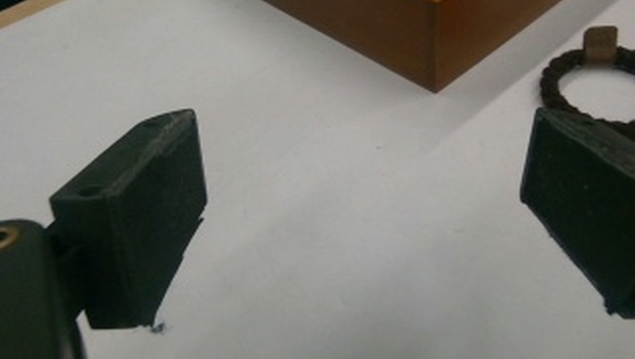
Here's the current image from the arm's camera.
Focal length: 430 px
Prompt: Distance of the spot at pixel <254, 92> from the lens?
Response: Around 24.0 centimeters.

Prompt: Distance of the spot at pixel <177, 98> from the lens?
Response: Around 24.8 centimeters.

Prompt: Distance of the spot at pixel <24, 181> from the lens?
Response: Around 22.6 centimeters.

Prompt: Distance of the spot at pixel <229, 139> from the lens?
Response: Around 22.0 centimeters.

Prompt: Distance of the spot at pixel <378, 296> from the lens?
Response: Around 15.7 centimeters.

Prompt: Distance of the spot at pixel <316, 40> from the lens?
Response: Around 26.2 centimeters.

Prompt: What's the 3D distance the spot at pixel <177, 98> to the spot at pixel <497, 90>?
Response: Around 17.4 centimeters.

